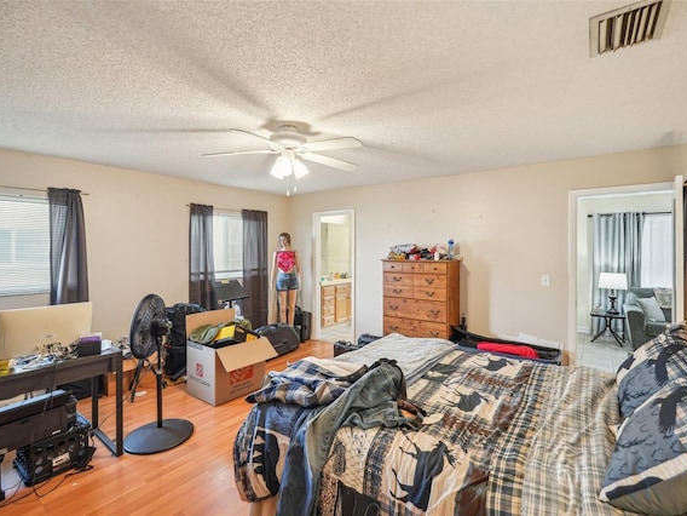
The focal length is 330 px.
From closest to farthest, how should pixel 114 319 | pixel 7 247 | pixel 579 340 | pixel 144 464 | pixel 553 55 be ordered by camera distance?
1. pixel 553 55
2. pixel 144 464
3. pixel 7 247
4. pixel 114 319
5. pixel 579 340

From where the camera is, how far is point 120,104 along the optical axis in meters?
2.13

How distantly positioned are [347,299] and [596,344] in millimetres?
4105

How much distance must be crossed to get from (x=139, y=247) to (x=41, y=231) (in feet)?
2.94

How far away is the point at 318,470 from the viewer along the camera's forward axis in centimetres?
136

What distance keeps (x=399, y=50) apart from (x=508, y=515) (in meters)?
1.89

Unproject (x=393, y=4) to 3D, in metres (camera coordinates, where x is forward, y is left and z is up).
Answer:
(1.28, -0.19, 0.98)

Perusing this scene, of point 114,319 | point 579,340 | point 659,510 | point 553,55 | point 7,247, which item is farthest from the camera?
point 579,340

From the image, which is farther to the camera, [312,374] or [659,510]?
[312,374]

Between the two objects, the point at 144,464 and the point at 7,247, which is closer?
the point at 144,464

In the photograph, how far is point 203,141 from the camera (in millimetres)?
2846

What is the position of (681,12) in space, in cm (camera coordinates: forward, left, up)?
(133, -136, 99)

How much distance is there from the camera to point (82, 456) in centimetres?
222

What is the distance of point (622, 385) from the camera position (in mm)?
1689

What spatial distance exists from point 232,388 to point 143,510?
4.63 ft

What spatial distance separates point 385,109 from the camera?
222 centimetres

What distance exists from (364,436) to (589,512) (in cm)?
76

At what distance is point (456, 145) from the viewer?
2.99 metres

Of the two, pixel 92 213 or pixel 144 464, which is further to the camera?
pixel 92 213

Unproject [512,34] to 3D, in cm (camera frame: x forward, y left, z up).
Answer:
(145, -74, 98)

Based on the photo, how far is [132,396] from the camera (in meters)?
3.21

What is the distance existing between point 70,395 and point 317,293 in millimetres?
3601

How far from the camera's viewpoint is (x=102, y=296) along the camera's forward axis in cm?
370
